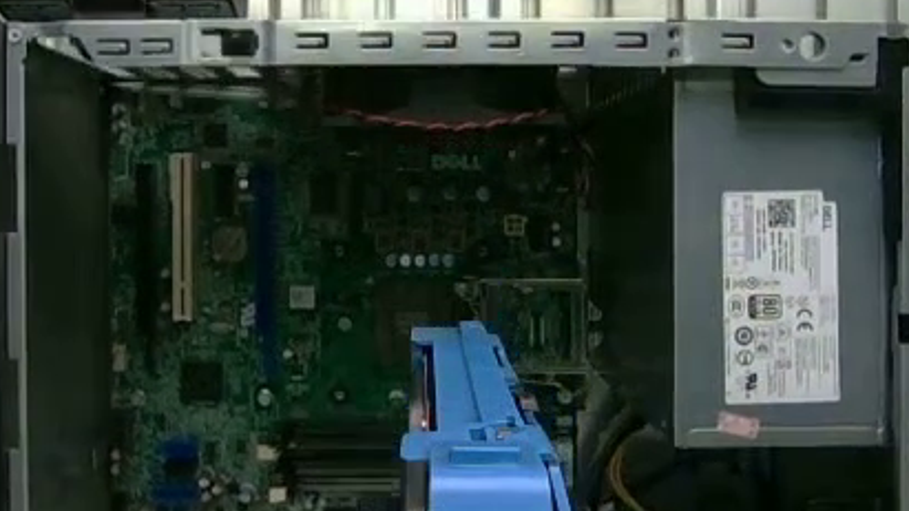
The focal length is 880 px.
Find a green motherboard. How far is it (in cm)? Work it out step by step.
Location: (339, 244)
Endpoints: (113, 318), (591, 318)
Size in the image = 591 - 113 = 478 px
True size ≈ 24.6 cm
Distance from the camera = focal length × true size / size in the image = 880 × 24.6 / 478 = 45.3 cm
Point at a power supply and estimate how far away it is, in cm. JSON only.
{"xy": [784, 290], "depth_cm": 31.9}
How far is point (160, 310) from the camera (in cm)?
45.1
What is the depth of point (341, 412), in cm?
45.6
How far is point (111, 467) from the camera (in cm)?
44.8
